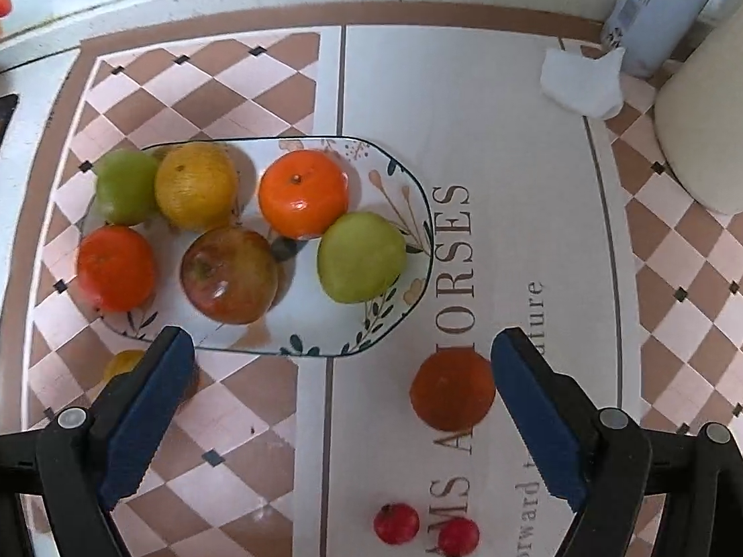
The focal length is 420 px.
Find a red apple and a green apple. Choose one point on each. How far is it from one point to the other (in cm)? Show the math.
Red apple: at (229, 273), depth ≈ 23.7 cm
Green apple: at (360, 251), depth ≈ 24.0 cm
Offset across the image ≈ 7.8 cm
Depth offset = 24.0 − 23.7 = 0.3 cm
Total distance = √(offset across the image² + depth offset²) = √(7.8² + 0.3²) = 7.8 cm
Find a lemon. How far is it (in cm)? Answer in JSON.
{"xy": [196, 185], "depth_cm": 26.1}
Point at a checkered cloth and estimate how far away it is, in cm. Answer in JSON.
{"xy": [207, 521], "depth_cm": 23.8}
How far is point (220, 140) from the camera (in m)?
0.309
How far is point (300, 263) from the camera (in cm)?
29.2
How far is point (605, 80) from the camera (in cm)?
30.2
